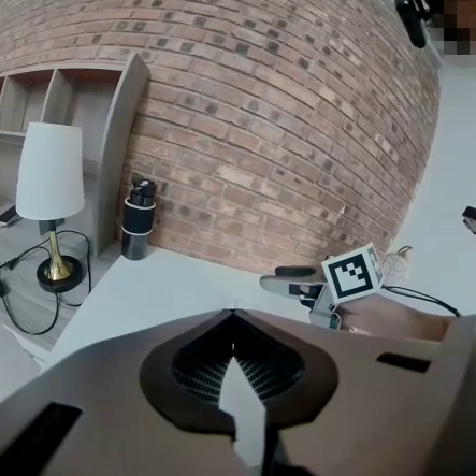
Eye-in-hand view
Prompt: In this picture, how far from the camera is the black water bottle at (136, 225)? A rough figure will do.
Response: The depth is 428 mm.

